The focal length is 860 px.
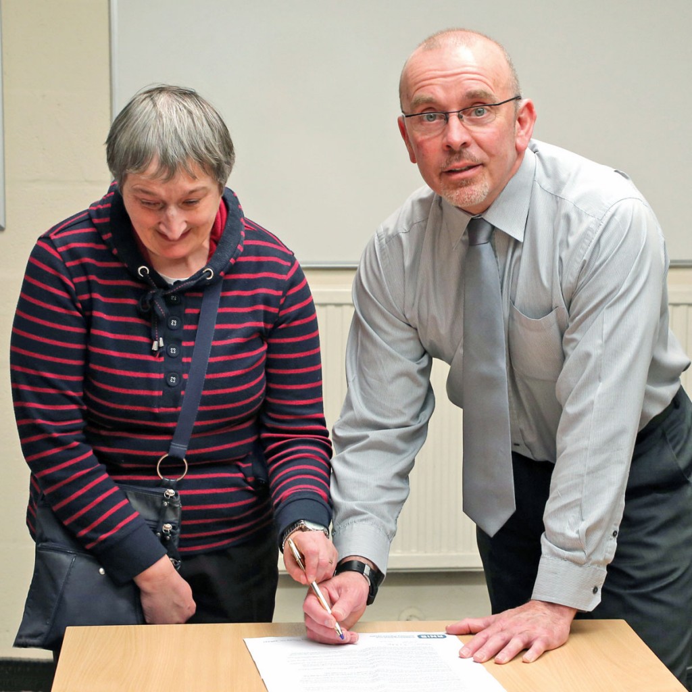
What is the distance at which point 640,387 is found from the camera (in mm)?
1345

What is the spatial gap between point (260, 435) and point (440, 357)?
1.25 ft

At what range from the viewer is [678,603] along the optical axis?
149 centimetres

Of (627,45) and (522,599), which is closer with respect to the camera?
(522,599)

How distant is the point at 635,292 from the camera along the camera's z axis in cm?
133

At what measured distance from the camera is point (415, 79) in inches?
54.9

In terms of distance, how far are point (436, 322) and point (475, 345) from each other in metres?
0.10

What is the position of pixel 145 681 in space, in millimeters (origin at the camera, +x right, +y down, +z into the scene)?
(-265, 444, 1139)

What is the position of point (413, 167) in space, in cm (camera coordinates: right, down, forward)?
(20, -54, 259)

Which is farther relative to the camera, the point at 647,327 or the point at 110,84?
the point at 110,84

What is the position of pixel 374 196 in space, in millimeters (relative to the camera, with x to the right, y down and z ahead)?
(86, -450, 2586)

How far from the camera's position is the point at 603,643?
4.15 ft

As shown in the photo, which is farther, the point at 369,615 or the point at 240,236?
the point at 369,615

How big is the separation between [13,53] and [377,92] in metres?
1.04

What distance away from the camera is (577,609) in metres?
1.29

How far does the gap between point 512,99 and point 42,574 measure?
1.07 m

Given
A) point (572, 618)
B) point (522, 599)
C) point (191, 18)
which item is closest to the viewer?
point (572, 618)

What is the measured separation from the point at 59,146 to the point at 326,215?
0.80 metres

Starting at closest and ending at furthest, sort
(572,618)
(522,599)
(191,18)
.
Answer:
1. (572,618)
2. (522,599)
3. (191,18)

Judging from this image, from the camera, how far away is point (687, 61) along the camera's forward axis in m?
2.55

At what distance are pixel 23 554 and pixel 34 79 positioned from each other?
4.63 ft

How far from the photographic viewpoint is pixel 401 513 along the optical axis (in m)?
2.70

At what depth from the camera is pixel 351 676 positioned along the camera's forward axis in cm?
115
